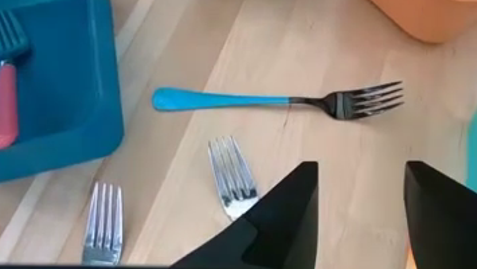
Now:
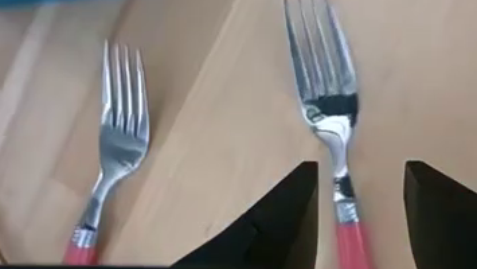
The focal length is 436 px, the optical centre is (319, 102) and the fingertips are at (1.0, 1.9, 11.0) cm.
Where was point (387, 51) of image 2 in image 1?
[271, 168]
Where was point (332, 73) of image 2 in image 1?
[240, 180]
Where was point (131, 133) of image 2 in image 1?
[108, 249]
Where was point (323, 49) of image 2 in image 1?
[234, 168]
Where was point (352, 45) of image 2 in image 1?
[251, 165]
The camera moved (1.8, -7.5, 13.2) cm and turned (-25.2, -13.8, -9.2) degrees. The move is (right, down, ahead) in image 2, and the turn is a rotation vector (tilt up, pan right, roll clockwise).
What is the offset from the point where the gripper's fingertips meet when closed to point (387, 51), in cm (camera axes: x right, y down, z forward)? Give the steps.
Same point in image 1: (271, 168)
Lens distortion: small
Corrected for the turn = (271, 168) rotated by (25.2, 13.8, 9.2) degrees = (384, -28)
Parallax in y = -28 - 51 = -79 px
Pixels from centre = -28 - 102 = -130 px
Depth = (focal length · move down - pixels from centre · move ahead) / parallax = (436 · (-7.5) - (-130) · 13.2) / (-79) = (-3270 - (-1716)) / (-79) = -1554 / (-79) = 19.7 cm
Right of the camera = (x - centre x) · depth / focal length = (387 - 319) · 19.7 / 436 = 3.1 cm
Down from the camera = (y - centre y) · depth / focal length = (51 - 102) · 19.7 / 436 = -2.3 cm
From the fingertips = (right, down, depth) - fingertips = (3.1, -2.3, 19.7) - (1.0, 1.9, 11.0) = (2.1, -4.2, 8.7) cm
Between the fingers? no
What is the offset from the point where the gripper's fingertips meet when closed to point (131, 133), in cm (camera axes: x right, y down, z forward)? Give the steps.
Same point in image 1: (108, 249)
Lens distortion: small
Corrected for the turn = (108, 249) rotated by (25.2, 13.8, 9.2) degrees = (228, 24)
Parallax in y = 24 - 133 = -109 px
Pixels from centre = 24 - 102 = -78 px
Depth = (focal length · move down - pixels from centre · move ahead) / parallax = (436 · (-7.5) - (-78) · 13.2) / (-109) = (-3270 - (-1029.6)) / (-109) = -2240.4 / (-109) = 20.6 cm
Right of the camera = (x - centre x) · depth / focal length = (131 - 319) · 20.6 / 436 = -8.9 cm
Down from the camera = (y - centre y) · depth / focal length = (133 - 102) · 20.6 / 436 = 1.5 cm
From the fingertips = (right, down, depth) - fingertips = (-8.9, 1.5, 20.6) - (1.0, 1.9, 11.0) = (-9.9, -0.4, 9.6) cm
Between the fingers? no
